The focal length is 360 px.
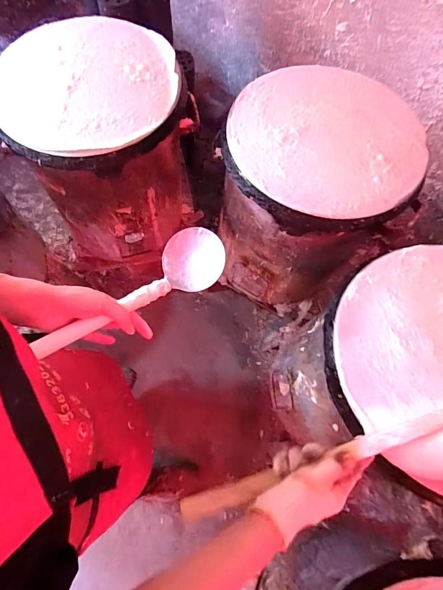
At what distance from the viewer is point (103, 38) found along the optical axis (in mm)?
695

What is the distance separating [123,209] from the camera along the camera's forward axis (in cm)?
83.4

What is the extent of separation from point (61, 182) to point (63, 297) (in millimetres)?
443

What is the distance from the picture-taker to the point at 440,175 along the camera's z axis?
1301mm

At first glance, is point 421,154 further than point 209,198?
No

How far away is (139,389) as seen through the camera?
1.419 metres

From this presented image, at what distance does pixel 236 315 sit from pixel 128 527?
2.631 ft

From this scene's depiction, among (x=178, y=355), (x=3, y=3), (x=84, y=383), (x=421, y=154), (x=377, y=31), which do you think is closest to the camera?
(x=84, y=383)

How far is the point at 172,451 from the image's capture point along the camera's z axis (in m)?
1.324

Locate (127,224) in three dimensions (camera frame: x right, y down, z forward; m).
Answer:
(-0.247, -0.185, 0.914)

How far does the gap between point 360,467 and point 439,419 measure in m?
0.135

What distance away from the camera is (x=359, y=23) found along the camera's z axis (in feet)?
3.627

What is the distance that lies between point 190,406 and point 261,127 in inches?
41.31

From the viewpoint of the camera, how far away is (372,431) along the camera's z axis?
0.537 meters

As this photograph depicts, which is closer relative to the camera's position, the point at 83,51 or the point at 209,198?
the point at 83,51

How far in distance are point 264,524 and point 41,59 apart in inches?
34.63

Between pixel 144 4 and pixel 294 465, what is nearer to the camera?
pixel 294 465

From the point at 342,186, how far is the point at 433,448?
0.427 metres

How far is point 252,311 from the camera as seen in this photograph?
1469 millimetres

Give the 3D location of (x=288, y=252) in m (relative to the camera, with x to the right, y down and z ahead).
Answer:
(0.143, -0.096, 0.796)

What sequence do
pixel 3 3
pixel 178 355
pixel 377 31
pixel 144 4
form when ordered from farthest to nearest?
pixel 3 3 → pixel 178 355 → pixel 377 31 → pixel 144 4

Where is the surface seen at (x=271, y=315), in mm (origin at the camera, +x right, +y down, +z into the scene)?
(189, 76, 1456)

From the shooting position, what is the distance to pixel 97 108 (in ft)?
2.127
